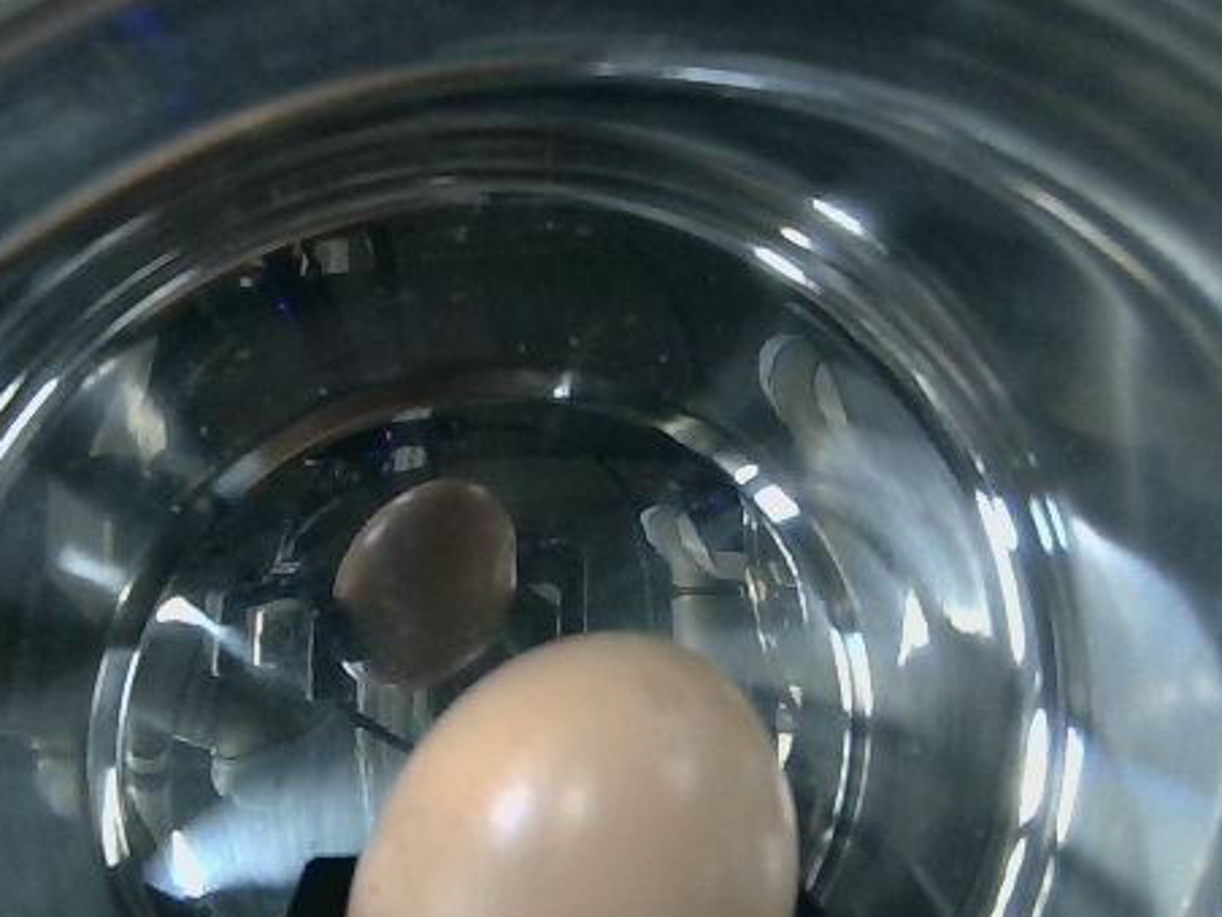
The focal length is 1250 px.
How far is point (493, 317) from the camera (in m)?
0.205
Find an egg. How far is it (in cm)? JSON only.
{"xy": [571, 910], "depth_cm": 12.1}
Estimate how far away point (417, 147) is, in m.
0.169
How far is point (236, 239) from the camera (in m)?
0.172
